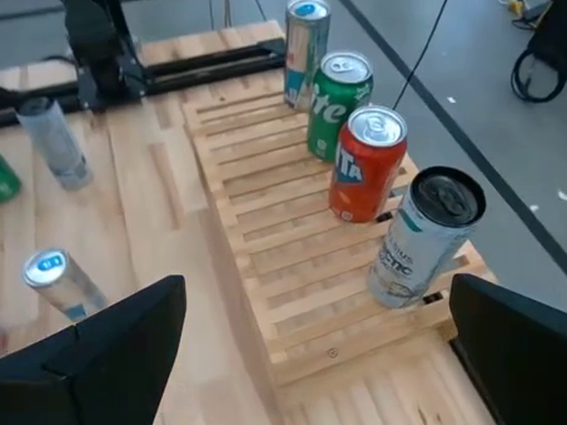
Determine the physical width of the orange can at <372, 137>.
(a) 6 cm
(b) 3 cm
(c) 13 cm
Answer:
a
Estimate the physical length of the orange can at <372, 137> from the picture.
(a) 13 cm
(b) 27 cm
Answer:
a
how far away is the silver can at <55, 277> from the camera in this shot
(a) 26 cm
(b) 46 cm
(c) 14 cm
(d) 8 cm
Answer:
b
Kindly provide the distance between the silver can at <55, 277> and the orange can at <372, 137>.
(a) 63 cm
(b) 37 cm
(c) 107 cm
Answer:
b
